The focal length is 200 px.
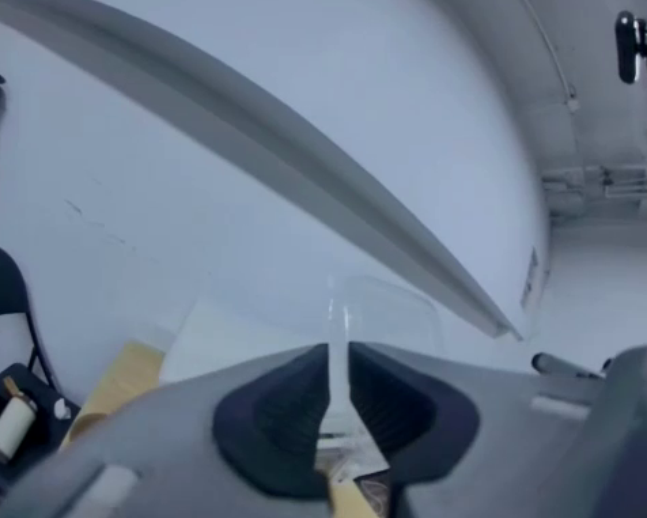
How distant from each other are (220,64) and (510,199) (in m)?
1.477

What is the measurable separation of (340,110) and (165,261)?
2.062 ft

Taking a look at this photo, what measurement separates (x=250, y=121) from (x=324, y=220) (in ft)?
1.270

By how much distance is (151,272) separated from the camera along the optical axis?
18.93 inches

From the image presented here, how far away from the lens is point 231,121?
1.634 ft

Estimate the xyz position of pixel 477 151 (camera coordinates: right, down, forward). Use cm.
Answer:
(70.0, -47.7, 72.1)

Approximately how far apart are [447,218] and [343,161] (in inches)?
18.33

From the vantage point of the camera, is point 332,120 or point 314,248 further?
point 314,248

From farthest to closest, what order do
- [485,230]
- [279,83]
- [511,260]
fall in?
[511,260]
[485,230]
[279,83]

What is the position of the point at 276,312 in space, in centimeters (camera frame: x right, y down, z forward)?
(-14.9, 17.0, 64.0)

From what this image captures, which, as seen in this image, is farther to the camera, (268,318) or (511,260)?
(511,260)

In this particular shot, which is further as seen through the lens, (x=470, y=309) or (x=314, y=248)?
(x=470, y=309)

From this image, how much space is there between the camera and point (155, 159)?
432mm

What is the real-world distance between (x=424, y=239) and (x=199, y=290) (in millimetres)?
794

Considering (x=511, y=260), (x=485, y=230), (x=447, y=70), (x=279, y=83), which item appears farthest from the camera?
(x=511, y=260)

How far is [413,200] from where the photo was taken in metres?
0.615

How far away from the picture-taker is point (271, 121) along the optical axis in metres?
0.495

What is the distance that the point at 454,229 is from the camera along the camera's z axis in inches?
28.35

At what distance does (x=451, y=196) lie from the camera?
27.01 inches

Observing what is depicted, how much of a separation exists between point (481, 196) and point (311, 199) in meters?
0.783

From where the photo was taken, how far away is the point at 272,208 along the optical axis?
0.591 meters

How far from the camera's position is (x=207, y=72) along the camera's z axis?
1.230 feet

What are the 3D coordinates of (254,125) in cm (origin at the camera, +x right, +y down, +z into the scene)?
(-20.8, -39.6, 52.5)
